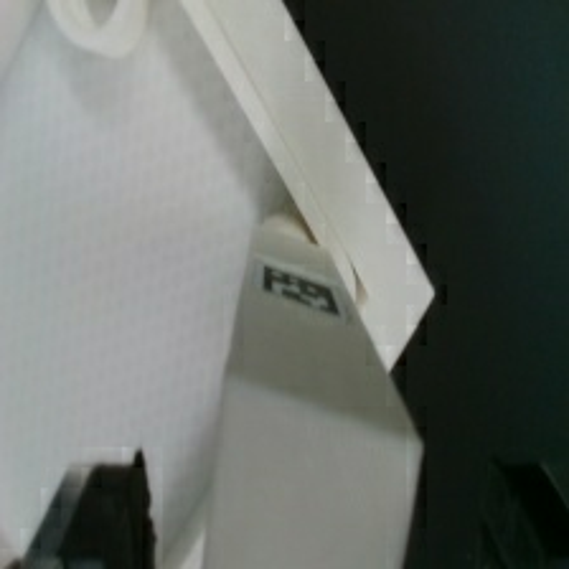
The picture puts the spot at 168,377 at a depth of 20.1cm.
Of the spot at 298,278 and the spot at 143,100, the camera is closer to the spot at 298,278.
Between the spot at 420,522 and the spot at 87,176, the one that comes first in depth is the spot at 87,176.
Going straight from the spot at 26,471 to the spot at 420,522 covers 20.6cm.
